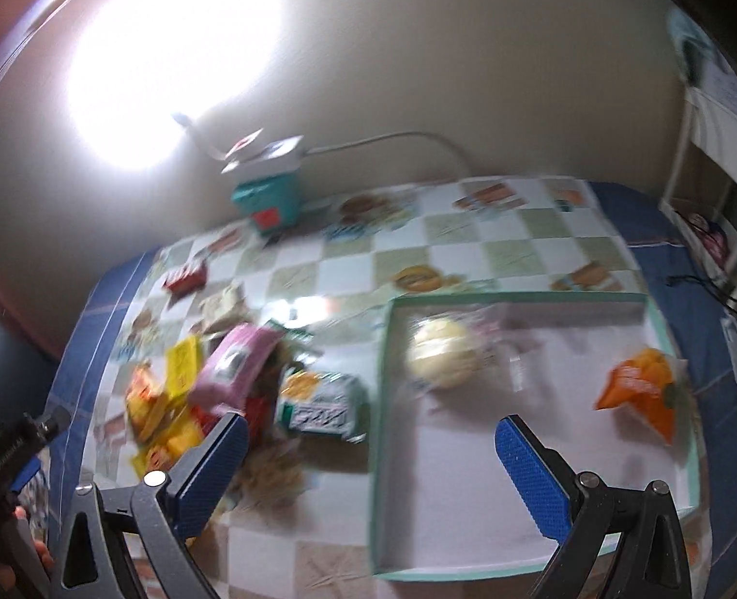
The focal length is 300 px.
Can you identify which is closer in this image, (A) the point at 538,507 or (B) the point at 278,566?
(A) the point at 538,507

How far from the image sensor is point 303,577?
0.151 metres

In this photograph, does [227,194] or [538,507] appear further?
[227,194]

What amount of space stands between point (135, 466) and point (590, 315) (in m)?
0.481

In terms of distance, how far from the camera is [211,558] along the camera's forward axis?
0.162 m

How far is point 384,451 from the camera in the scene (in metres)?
0.200

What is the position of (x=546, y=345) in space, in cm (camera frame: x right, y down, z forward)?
(16.3, 3.8, 23.5)

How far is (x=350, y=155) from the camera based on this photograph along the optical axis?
402 millimetres

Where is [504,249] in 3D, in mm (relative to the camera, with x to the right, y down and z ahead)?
(158, -61, 319)

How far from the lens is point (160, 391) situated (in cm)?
24.7

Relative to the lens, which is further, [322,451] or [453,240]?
[453,240]

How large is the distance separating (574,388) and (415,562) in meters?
0.193

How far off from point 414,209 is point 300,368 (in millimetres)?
256

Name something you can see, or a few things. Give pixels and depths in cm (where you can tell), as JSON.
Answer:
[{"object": "pink pack", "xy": [238, 365], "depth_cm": 21.5}, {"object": "green-and-white cracker pack", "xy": [323, 408], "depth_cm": 21.8}, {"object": "white shelf", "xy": [712, 147]}, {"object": "pale round bun", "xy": [443, 354], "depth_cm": 21.0}, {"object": "teal-rimmed tray", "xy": [383, 422], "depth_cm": 20.8}, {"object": "orange pumpkin-print pack", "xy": [640, 389]}]

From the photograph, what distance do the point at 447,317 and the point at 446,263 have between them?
104 mm

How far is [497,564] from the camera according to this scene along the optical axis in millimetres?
133

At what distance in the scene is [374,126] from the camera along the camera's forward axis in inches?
14.45

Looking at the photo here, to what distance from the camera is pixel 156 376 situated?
0.997 feet
